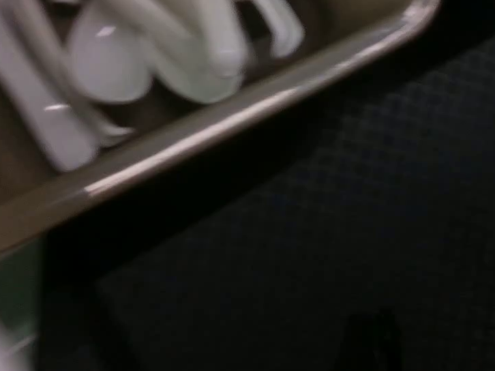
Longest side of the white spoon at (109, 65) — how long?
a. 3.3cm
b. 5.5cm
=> b. 5.5cm
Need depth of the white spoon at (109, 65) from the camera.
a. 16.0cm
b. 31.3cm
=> b. 31.3cm
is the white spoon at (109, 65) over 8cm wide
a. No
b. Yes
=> a. No
